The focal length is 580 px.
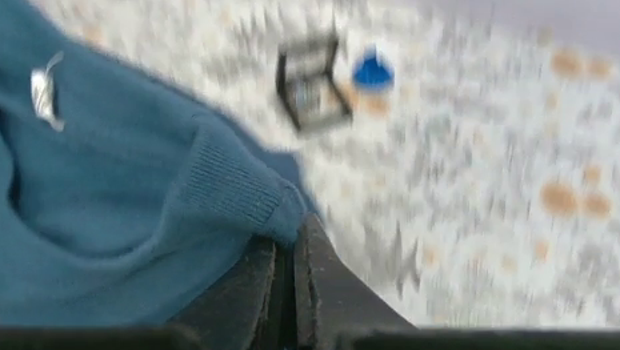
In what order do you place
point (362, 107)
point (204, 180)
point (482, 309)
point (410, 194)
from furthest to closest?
point (362, 107) > point (410, 194) > point (482, 309) > point (204, 180)

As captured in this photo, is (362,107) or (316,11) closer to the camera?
(362,107)

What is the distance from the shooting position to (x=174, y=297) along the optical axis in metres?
0.143

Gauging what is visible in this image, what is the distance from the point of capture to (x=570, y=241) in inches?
23.68

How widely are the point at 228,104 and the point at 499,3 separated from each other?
14.67 inches

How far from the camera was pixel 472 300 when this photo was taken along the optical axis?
22.18 inches

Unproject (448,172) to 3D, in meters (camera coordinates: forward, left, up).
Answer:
(0.636, -0.151, 0.003)

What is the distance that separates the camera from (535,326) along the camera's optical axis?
0.554 m

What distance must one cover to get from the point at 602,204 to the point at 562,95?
150 millimetres

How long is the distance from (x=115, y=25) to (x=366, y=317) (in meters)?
0.721

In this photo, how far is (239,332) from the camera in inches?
2.97

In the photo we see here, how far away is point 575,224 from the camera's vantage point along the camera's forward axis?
613 millimetres

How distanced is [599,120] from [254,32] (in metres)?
0.432

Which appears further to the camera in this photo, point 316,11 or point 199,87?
point 316,11

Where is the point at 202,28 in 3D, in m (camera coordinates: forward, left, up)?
(0.726, 0.138, 0.188)

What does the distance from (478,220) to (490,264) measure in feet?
0.161

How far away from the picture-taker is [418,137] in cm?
65.8

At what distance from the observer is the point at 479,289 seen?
1.868 ft

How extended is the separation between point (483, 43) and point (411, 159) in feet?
0.693

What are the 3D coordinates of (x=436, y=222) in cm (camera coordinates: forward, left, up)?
(60.4, -13.1, -4.9)

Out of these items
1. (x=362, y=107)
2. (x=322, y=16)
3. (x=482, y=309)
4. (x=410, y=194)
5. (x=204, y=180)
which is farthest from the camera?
(x=322, y=16)

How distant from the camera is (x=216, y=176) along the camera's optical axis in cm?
12.9

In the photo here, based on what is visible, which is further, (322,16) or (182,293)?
(322,16)
